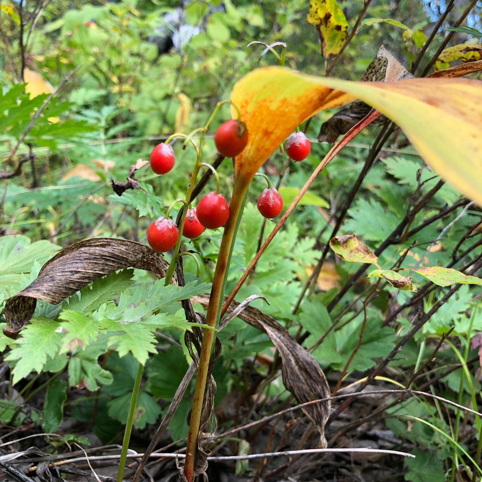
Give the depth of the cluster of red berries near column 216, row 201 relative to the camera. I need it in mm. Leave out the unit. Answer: 112
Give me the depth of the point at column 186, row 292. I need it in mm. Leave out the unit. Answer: 125
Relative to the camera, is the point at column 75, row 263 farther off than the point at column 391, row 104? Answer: yes
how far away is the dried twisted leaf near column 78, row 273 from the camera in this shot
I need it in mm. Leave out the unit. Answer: 131
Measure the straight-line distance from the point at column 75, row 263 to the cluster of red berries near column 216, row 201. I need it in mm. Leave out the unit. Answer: 48
